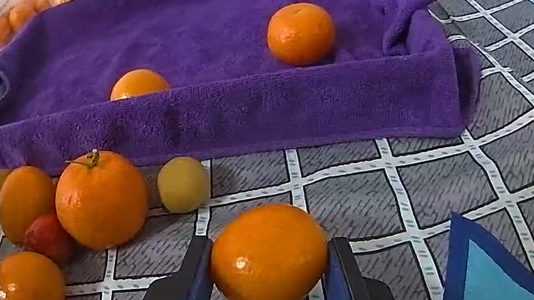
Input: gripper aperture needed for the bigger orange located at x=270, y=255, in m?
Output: 0.033
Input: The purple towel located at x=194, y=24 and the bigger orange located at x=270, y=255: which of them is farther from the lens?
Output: purple towel
